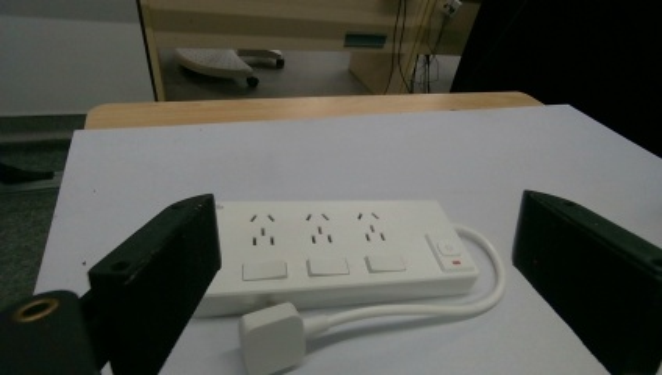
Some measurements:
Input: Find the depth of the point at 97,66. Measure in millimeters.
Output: 1241 millimeters
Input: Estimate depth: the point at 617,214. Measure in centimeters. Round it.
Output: 40 centimeters
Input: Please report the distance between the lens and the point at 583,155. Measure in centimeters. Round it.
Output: 51 centimeters
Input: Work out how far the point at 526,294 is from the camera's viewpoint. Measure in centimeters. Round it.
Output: 29 centimeters
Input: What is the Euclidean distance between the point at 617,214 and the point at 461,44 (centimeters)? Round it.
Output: 145 centimeters
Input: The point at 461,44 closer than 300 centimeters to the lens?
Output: yes
